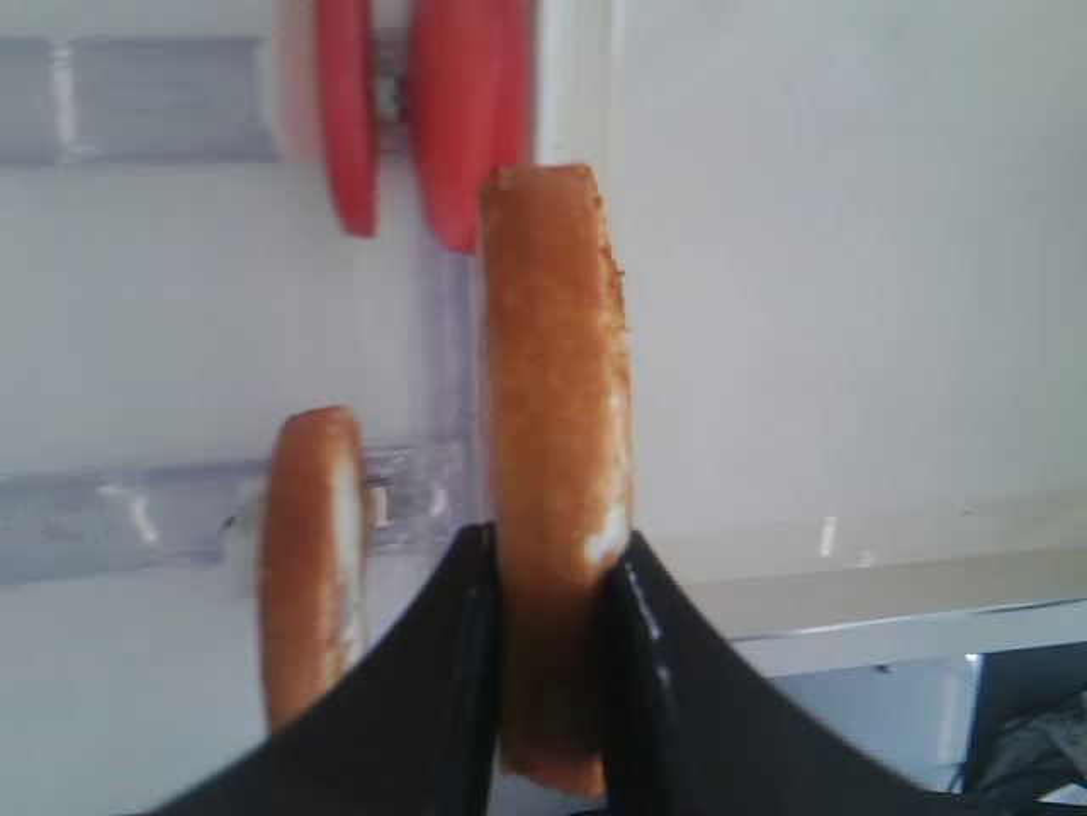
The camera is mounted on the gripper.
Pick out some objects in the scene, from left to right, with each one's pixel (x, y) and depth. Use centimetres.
- clear plastic container: [182, 281], 25.7 cm
- red plastic object: [343, 28], 17.1 cm
- red plastic object: [469, 68], 18.4 cm

